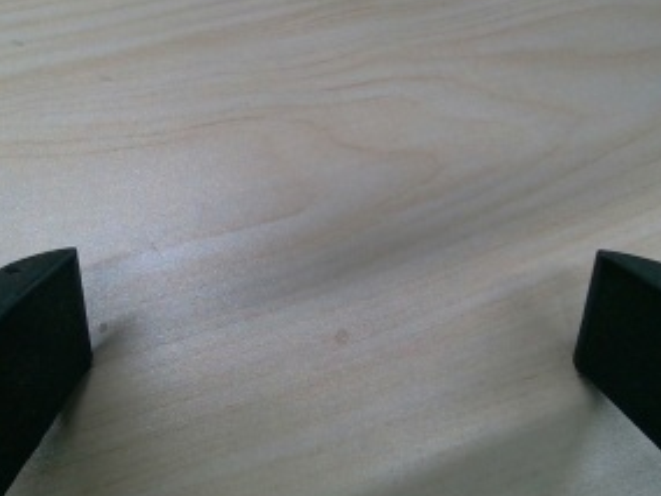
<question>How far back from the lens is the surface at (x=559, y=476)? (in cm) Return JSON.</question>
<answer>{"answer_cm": 13.4}</answer>
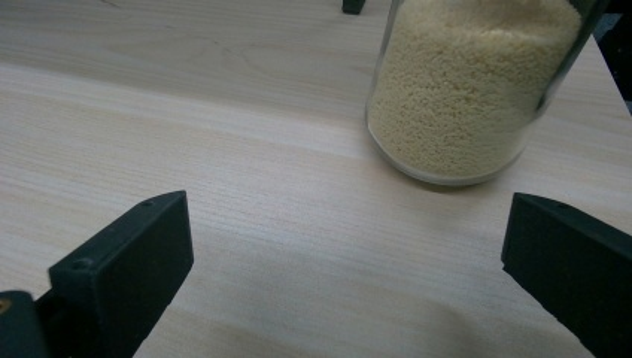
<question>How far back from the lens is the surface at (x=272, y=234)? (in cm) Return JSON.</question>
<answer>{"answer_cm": 12.0}</answer>
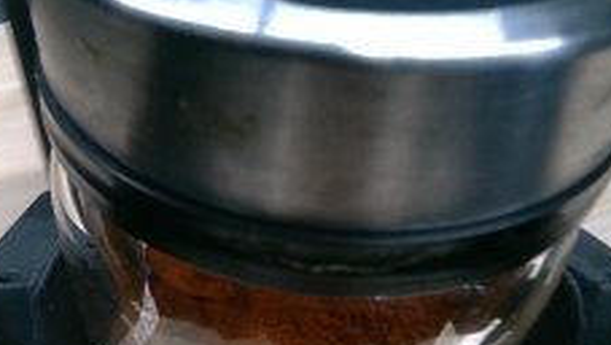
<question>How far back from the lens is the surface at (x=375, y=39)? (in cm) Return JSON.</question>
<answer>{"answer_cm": 4.1}</answer>
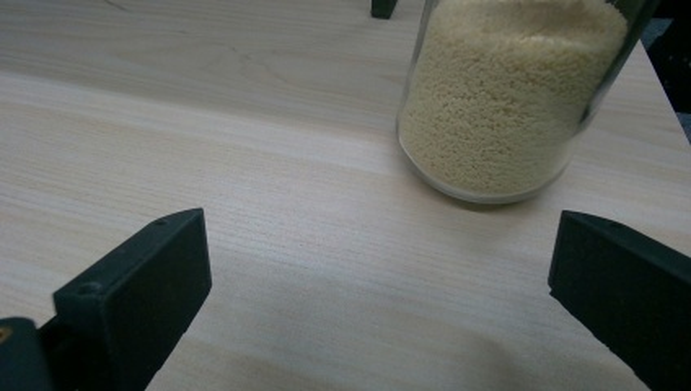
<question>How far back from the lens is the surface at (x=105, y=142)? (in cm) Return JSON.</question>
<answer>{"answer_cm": 15.7}</answer>
